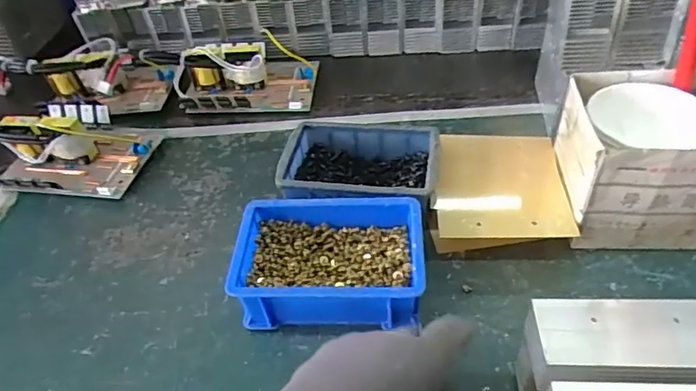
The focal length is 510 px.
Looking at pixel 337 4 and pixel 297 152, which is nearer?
pixel 297 152

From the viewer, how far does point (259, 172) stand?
1.809ft

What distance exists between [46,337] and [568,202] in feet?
1.497

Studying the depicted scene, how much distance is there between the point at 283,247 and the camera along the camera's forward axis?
431 mm

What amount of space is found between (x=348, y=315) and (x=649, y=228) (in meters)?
0.255

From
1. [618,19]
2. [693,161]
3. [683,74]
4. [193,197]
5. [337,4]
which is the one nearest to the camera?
[693,161]

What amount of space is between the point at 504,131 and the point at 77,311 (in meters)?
0.460

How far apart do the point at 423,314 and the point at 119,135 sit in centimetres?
40.6

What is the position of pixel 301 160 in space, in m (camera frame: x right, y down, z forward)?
(-0.047, -0.035, 0.516)

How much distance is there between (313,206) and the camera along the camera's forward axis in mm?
443

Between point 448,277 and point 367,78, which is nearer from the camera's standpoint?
point 448,277

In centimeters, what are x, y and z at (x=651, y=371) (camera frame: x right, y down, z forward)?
(16.0, 9.3, 27.0)

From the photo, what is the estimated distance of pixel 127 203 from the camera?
1.760 feet

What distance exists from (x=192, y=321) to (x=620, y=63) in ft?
1.494

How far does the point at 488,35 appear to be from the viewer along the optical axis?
67.6cm

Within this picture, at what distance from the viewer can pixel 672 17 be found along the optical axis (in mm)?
455

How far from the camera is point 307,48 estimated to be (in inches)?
28.26

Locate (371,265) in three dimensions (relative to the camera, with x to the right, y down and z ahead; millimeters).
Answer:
(19, 56, 410)

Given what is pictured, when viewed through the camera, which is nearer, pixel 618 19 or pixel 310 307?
pixel 310 307

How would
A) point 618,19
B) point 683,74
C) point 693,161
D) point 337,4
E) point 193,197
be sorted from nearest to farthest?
point 693,161
point 683,74
point 618,19
point 193,197
point 337,4

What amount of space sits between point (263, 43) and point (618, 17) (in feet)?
1.439

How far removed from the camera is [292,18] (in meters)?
0.688

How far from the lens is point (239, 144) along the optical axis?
590mm
